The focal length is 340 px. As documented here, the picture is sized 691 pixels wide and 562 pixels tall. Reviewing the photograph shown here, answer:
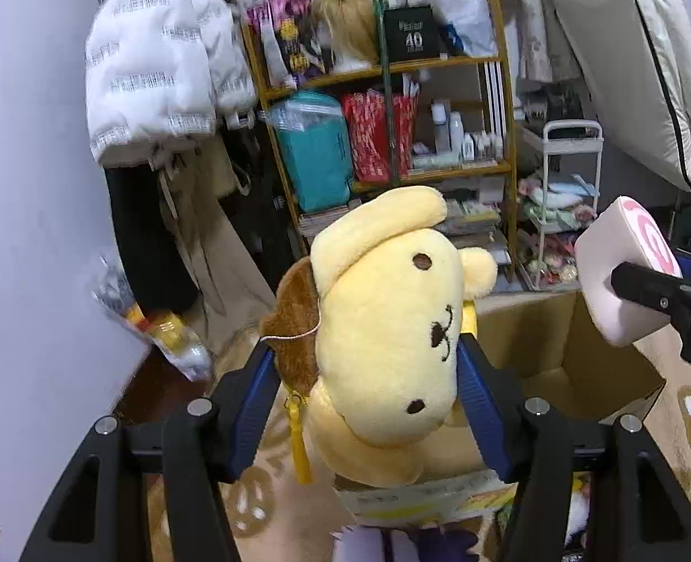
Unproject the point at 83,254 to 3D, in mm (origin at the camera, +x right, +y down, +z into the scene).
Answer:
(-789, -60, 791)

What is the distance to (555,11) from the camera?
26.54 inches

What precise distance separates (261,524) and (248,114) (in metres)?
0.849

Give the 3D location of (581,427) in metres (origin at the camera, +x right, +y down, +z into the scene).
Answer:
(0.059, 0.039, 0.065)

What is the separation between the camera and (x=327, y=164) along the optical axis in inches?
34.15

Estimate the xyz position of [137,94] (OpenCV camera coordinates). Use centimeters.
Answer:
(-39.5, -33.1, 47.1)

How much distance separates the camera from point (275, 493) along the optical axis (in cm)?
29.6

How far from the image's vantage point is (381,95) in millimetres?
797

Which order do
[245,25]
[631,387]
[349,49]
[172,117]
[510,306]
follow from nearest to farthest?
[631,387]
[510,306]
[172,117]
[245,25]
[349,49]

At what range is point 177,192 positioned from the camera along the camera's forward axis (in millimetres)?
802

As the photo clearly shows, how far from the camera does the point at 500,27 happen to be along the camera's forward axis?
0.649 meters

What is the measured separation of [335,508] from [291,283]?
0.266 metres

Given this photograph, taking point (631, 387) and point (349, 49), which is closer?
point (631, 387)

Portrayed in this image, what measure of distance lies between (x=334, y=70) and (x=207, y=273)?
2.311ft

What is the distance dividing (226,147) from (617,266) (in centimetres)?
102.8

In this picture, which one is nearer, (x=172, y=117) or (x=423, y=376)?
(x=423, y=376)

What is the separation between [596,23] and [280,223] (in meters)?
1.139

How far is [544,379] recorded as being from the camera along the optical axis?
32.0cm

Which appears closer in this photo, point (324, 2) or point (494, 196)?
point (324, 2)

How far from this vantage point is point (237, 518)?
276mm

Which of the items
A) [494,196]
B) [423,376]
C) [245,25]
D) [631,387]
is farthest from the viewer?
[494,196]

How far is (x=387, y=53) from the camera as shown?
726 millimetres

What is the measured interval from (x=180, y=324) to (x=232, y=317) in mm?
183
